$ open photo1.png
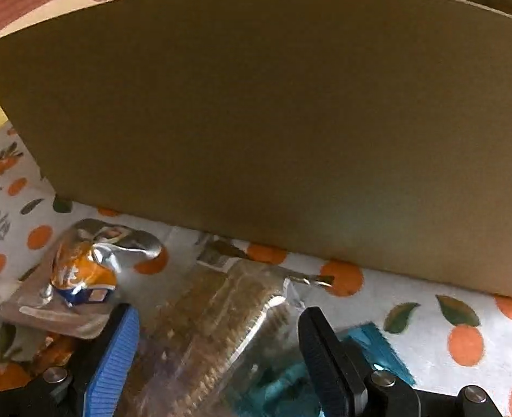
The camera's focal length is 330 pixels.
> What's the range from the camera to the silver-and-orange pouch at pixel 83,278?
13.9 centimetres, roughly.
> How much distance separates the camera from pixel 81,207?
Roughly 19.7 centimetres from the viewpoint.
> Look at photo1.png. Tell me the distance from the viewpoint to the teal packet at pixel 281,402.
Looks like 10.0 centimetres.
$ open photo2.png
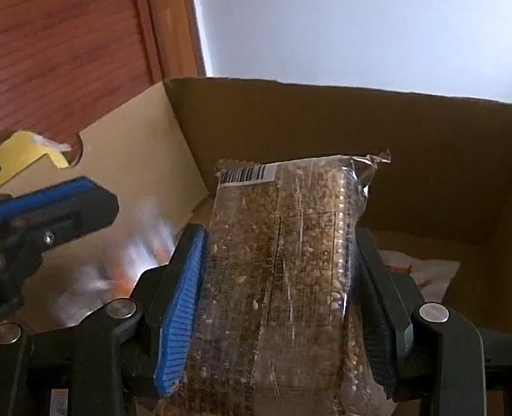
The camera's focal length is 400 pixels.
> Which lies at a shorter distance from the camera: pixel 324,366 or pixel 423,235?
It looks like pixel 324,366 is nearer.
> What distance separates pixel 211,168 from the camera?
Pixel 211,168 sits about 37.0 centimetres away.
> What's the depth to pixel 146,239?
32.3 centimetres or so.
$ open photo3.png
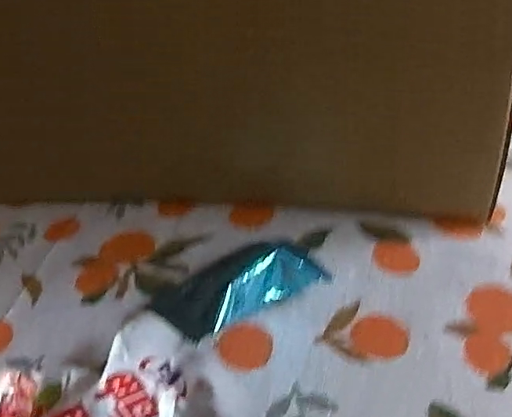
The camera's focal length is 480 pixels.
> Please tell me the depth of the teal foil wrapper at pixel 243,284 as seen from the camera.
It's roughly 17.5 centimetres from the lens.
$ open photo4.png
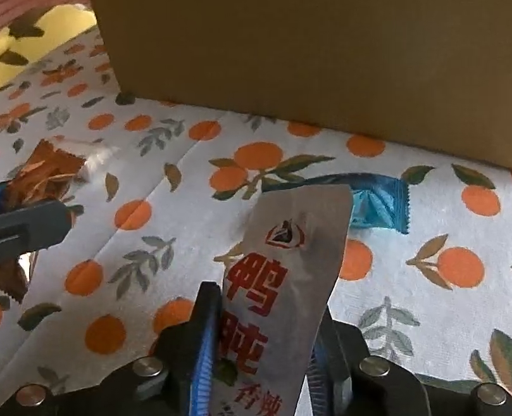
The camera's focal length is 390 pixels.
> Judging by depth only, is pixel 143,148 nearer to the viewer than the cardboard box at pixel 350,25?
No
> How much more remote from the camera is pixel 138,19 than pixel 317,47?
It's 3.5 centimetres farther away.
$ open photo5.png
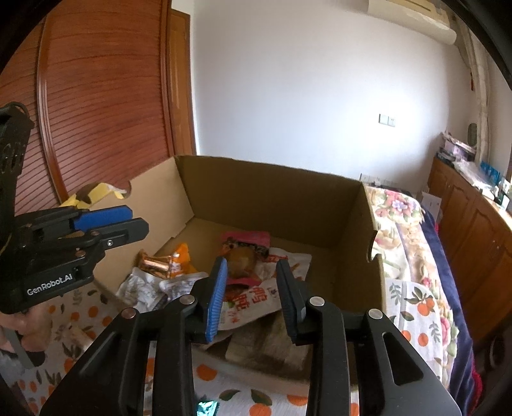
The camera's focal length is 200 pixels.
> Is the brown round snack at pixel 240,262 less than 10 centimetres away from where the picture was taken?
No
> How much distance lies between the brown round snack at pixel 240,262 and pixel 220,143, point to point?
Looks like 199.3 centimetres.
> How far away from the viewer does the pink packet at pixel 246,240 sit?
It's about 28.4 centimetres away.
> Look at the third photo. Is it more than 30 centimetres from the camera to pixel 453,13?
No
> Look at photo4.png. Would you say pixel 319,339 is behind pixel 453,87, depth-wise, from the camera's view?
No
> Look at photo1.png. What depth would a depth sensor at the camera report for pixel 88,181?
17.2 centimetres, roughly.
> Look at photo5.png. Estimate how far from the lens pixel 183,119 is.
Roughly 176.5 centimetres.
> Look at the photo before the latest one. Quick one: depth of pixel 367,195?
It's roughly 15.8 centimetres from the lens.
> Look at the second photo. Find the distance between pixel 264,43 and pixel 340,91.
It comes to 188.3 centimetres.
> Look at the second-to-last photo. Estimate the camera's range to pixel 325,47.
17.9 centimetres from the camera.
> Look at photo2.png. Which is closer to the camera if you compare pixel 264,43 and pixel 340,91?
The closer one is pixel 340,91.
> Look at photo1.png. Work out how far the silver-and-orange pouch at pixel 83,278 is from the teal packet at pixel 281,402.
10.4 centimetres
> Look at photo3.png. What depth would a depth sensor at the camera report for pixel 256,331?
17.1 centimetres.
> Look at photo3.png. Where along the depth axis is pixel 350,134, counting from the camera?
It's roughly 19.8 centimetres from the lens.
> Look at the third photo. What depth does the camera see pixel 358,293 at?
Roughly 18.3 centimetres from the viewpoint.
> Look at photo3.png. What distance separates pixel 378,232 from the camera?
About 21.1 centimetres from the camera.
